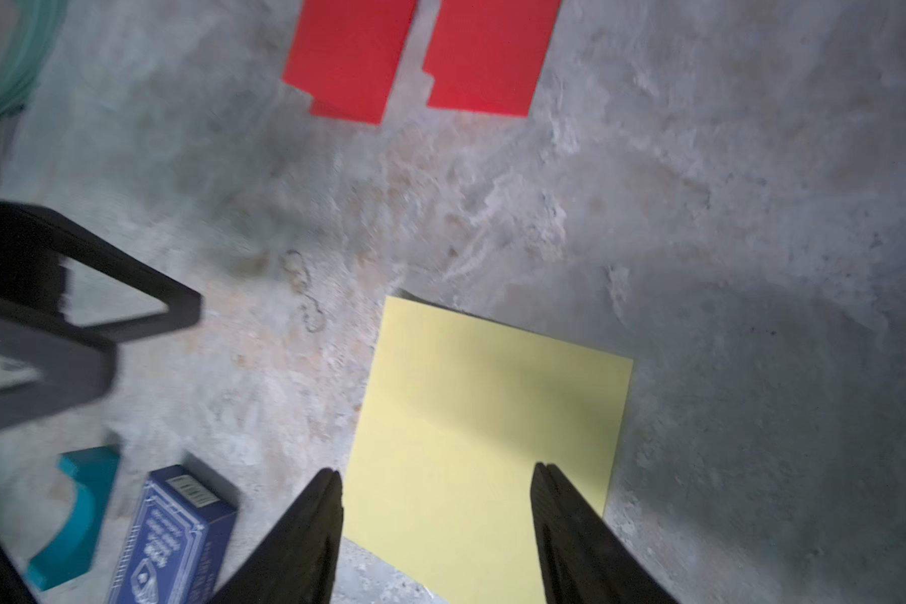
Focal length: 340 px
The vertical direction in the image that takes the gripper toward the red paper at pixel column 350, row 34 is up.
The red paper at pixel column 350, row 34, compared to the barcode, appears on the right side in the image.
Toward the barcode, the red paper at pixel column 350, row 34 must move in the image in this vertical direction: down.
